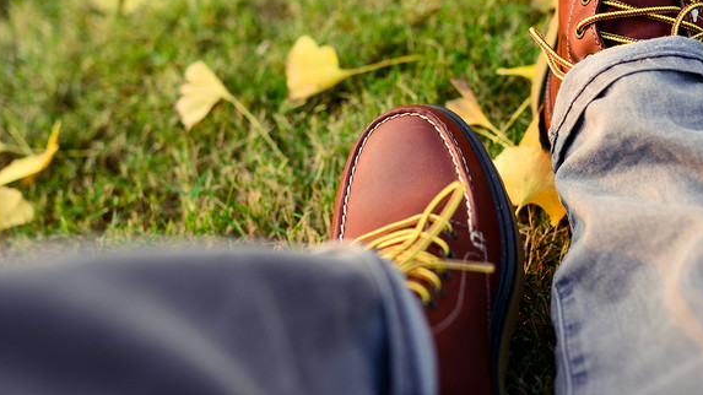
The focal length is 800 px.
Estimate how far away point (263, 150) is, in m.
0.48
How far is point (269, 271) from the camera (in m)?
0.28
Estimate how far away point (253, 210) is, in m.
0.46
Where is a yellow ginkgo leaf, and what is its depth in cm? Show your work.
Location: (320, 69)
Edge pixels: (286, 72), (414, 58)
Apparent size = √((414 − 286)² + (72 − 58)²) = 129 px
Physical size ≈ 7.8 cm
Depth = focal length × physical size ÷ apparent size = 800 × 7.8 ÷ 129 = 48.4 cm
